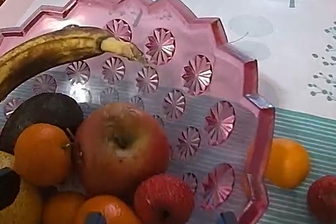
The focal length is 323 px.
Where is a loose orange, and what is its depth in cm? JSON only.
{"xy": [285, 164], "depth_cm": 19.9}
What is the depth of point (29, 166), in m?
0.188
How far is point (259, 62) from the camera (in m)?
0.276
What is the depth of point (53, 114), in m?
0.226
